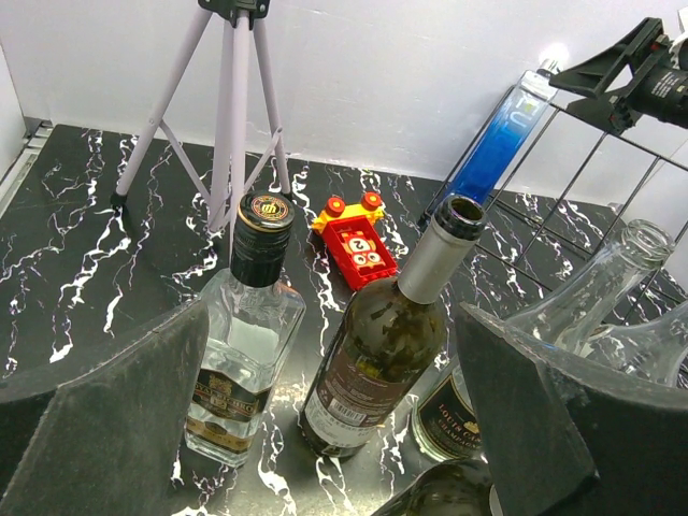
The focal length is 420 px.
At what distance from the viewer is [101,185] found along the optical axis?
22.73 inches

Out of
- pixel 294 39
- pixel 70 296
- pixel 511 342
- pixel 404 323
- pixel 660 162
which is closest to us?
pixel 511 342

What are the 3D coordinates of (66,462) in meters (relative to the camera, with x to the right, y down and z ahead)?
(-0.040, 0.030, 0.062)

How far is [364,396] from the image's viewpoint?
0.32m

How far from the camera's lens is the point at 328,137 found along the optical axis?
74.1cm

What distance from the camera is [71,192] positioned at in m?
0.55

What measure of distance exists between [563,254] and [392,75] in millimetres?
440

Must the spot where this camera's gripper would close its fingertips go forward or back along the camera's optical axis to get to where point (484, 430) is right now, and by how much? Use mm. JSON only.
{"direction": "back", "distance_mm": 22}

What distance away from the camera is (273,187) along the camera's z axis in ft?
2.21

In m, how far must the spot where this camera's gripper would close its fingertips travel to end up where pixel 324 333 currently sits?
0.36

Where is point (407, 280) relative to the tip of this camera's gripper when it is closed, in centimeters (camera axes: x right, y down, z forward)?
(4.7, -0.6, 11.8)

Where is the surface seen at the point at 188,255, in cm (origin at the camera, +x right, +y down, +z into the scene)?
(-18.7, -0.8, 53.3)

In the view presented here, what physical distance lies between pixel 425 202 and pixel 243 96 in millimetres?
452

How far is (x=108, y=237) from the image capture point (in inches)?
20.48

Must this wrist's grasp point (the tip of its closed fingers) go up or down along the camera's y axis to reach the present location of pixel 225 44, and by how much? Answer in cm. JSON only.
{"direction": "up", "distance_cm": 21.5}

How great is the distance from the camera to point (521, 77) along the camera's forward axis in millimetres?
708

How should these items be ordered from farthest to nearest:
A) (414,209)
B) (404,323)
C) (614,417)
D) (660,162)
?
(660,162), (414,209), (404,323), (614,417)

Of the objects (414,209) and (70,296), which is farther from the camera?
(414,209)

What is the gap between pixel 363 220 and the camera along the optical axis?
60.8 centimetres

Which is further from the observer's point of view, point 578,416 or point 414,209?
point 414,209

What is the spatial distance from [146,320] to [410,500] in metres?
0.34

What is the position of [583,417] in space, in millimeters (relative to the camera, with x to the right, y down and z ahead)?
(49, 31, 82)

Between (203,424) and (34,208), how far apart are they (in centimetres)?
38.7

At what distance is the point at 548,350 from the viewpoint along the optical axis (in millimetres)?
103

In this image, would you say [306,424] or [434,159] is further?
[434,159]

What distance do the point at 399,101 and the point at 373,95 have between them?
47 millimetres

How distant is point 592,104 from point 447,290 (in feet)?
1.12
